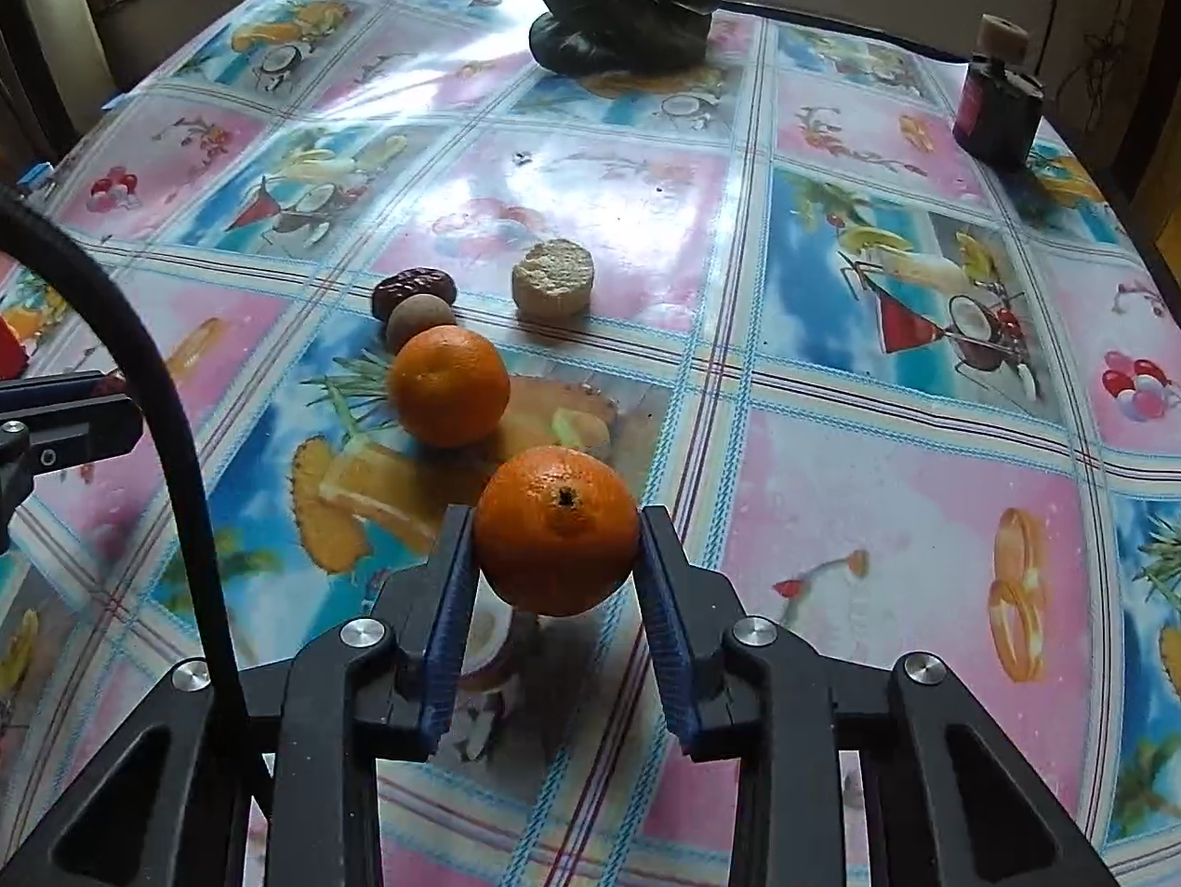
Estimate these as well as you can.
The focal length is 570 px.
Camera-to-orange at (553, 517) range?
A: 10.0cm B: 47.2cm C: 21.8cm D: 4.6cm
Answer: A
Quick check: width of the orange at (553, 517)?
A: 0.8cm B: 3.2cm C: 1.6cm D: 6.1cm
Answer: B
